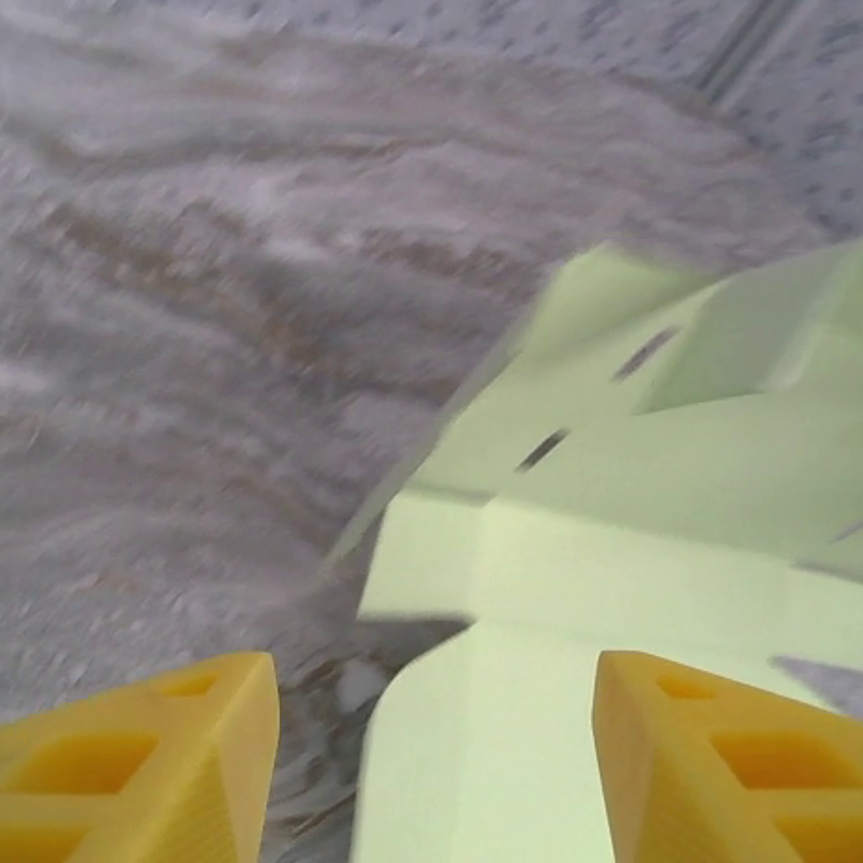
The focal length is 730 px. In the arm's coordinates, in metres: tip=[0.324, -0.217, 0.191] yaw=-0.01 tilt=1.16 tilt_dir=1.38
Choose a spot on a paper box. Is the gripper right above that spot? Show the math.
Paper box: at (658, 509)
Where the gripper would land: below the image
Error right in the image ≈ 0.119 m
Error up in the image ≈ 0.103 m
Image right, in the arm's axes = (cos(yaw), sin(yaw)) = (cos(-0.01), sin(-0.01)) = (1.000, -0.010)
Image up, in the arm's axes = (-sin(yaw), cos(yaw)) = (0.010, 1.000)
Move = error right · image right + error up · image up = 0.119 · (1.000, -0.010) + 0.103 · (0.010, 1.000) = (0.120, 0.102) m
Target = tip + move = (0.324, -0.217) + (0.120, 0.102) = (0.444, -0.115) m
Length of the move = √(0.120² + 0.102²) = 0.157 m
Lined up (within 0.02 m)? 0.157 ≥ 0.02, so no
